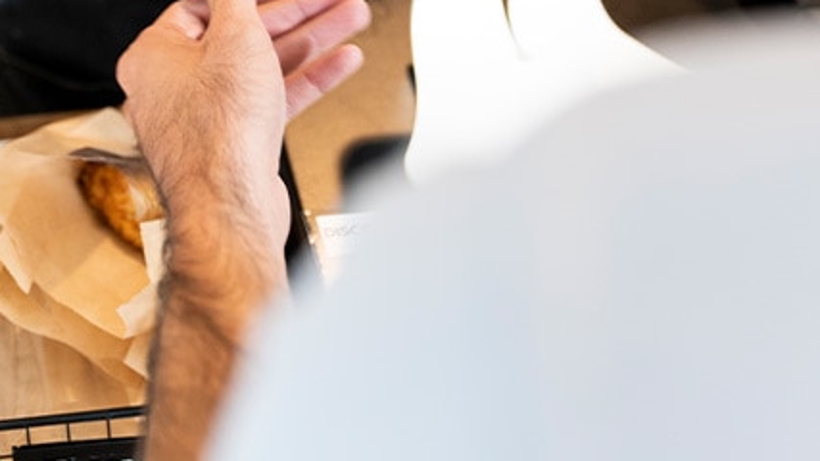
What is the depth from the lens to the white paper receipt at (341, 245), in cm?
74.4
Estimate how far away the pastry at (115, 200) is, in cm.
79.8
